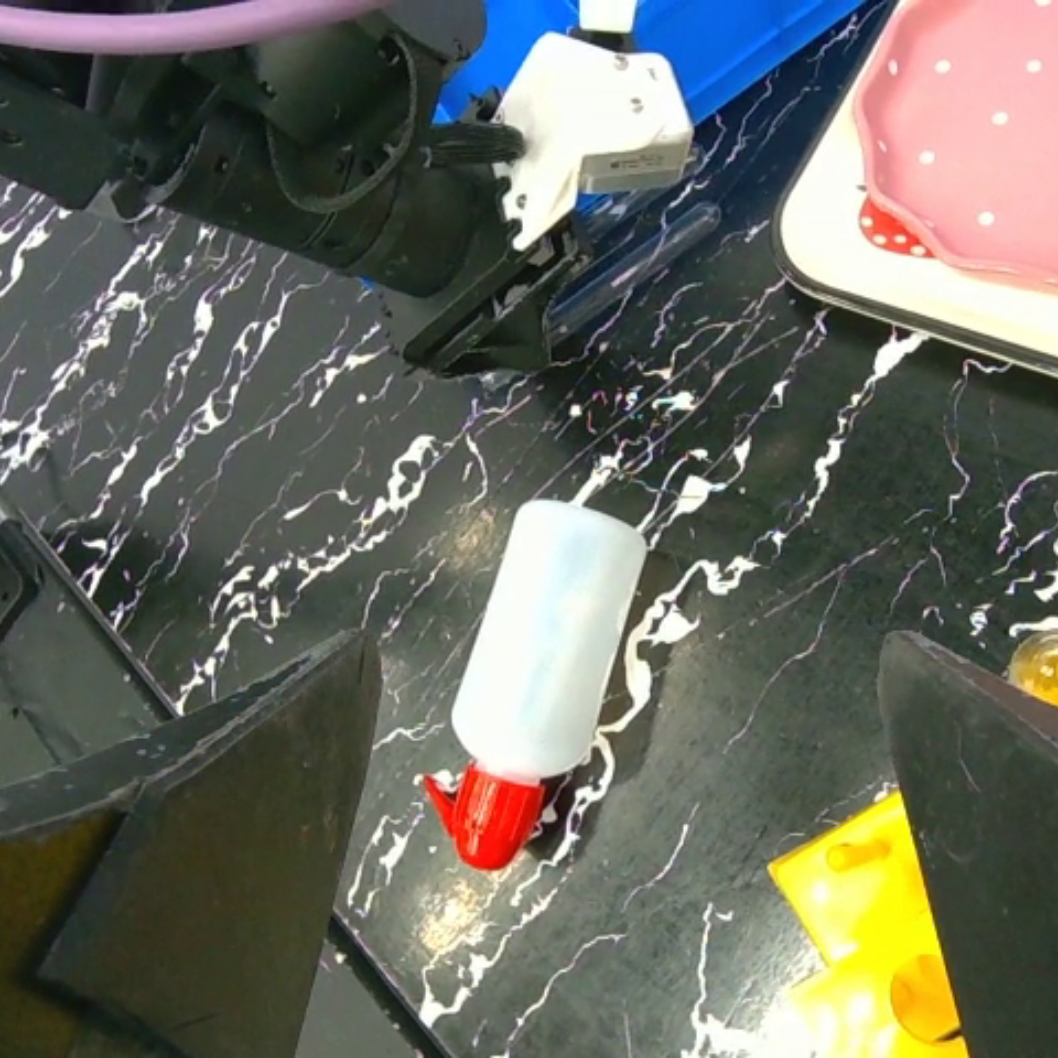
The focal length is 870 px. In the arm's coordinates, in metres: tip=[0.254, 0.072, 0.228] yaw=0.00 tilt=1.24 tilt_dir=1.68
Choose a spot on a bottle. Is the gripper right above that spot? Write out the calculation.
Bottle: at (571, 563)
Spot straight below the gripper: (811, 766)
Offset right in the image ≈ -0.082 m
Offset up in the image ≈ 0.078 m
Image right, in the arm's axes = (cos(yaw), sin(yaw)) = (cos(0.00), sin(0.00)) = (1.000, 0.000)
Image up, in the arm's axes = (-sin(yaw), cos(yaw)) = (0.000, 1.000)
Move = offset right × image right + offset up × image up = -0.082 × (1.000, 0.000) + 0.078 × (0.000, 1.000) = (-0.082, 0.078) m
Target = tip + move = (0.254, 0.072) + (-0.082, 0.078) = (0.172, 0.150) m
Distance to move = √((-0.082)² + 0.078²) = 0.113 m
Lined up (within 0.02 m)? 0.113 ≥ 0.02, so no
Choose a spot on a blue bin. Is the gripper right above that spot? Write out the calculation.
Blue bin: at (724, 45)
Spot straight below the gripper: (811, 766)
Offset right in the image ≈ -0.008 m
Offset up in the image ≈ 0.345 m
Image right, in the arm's axes = (cos(yaw), sin(yaw)) = (cos(0.00), sin(0.00)) = (1.000, 0.000)
Image up, in the arm's axes = (-sin(yaw), cos(yaw)) = (0.000, 1.000)
Move = offset right × image right + offset up × image up = -0.008 × (1.000, 0.000) + 0.345 × (0.000, 1.000) = (-0.008, 0.345) m
Target = tip + move = (0.254, 0.072) + (-0.008, 0.345) = (0.246, 0.417) m
Distance to move = √((-0.008)² + 0.345²) = 0.345 m
Lined up (within 0.02 m)? 0.345 ≥ 0.02, so no
